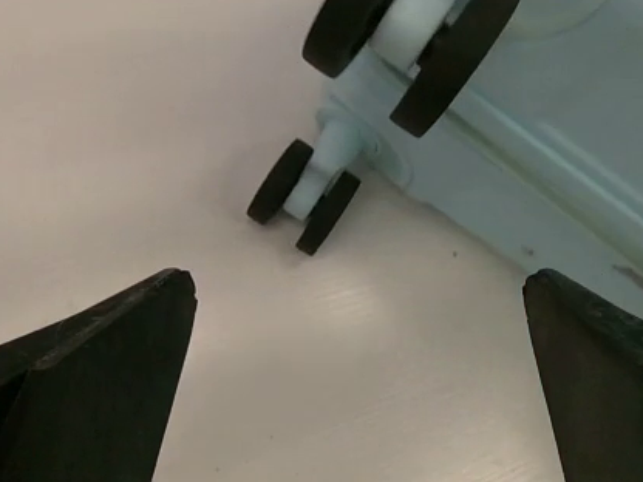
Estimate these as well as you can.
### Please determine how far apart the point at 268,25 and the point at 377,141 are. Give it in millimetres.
approximately 135 mm

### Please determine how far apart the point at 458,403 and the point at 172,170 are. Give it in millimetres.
approximately 231 mm

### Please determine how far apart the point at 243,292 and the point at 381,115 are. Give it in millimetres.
approximately 138 mm

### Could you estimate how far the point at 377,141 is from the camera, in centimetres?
approximately 34.3 cm

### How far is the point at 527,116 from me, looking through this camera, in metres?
approximately 0.249 m

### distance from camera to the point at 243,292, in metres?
approximately 0.373 m

